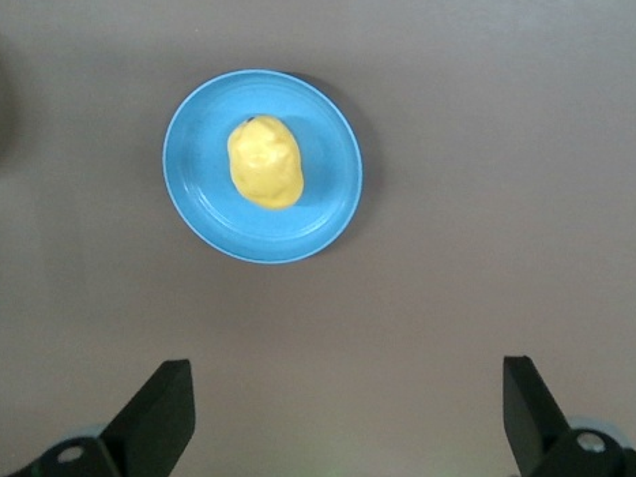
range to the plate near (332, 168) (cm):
52.2
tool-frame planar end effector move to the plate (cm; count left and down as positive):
[+3.5, -2.5]
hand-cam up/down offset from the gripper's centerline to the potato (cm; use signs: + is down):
-3.3
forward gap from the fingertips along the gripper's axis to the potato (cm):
32.2
